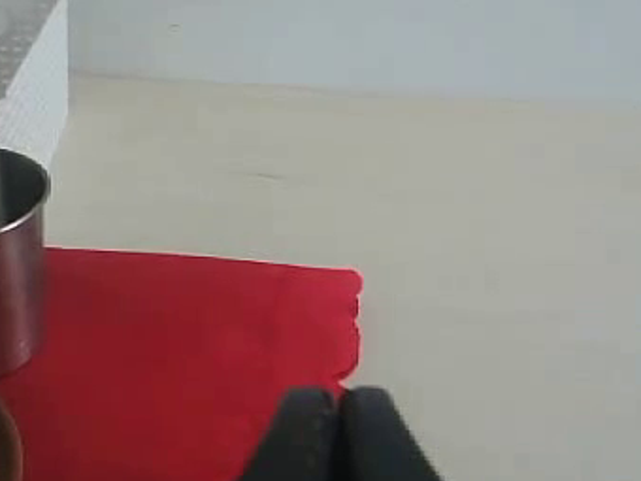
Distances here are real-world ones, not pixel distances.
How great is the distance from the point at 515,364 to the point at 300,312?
0.341ft

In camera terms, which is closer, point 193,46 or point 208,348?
point 208,348

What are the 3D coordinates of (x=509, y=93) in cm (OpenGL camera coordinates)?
(14.1, 10.9, -68.5)

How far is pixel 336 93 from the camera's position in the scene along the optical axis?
2.250 ft

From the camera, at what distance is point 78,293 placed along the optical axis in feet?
1.439

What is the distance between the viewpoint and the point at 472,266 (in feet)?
1.658

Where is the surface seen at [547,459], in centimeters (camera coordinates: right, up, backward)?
(9.4, -9.0, -39.0)

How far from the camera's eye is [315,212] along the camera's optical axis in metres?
0.543

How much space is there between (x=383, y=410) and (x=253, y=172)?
47.7 centimetres

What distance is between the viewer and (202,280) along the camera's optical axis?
17.74 inches

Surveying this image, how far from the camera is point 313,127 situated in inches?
25.07

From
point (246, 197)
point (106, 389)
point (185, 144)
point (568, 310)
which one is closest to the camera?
point (106, 389)

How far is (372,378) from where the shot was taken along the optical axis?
0.426m

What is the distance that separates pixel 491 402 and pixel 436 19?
1.086 ft

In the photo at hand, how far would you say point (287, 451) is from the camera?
98mm

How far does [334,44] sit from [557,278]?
264mm

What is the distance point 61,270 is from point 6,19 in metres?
0.248

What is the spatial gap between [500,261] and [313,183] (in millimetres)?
128

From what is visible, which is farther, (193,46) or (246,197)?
(193,46)

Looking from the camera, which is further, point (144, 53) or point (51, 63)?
point (144, 53)

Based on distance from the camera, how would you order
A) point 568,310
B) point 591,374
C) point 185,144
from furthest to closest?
point 185,144 → point 568,310 → point 591,374

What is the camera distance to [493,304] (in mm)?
477

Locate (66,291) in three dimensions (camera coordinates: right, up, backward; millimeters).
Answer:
(-119, -24, -439)
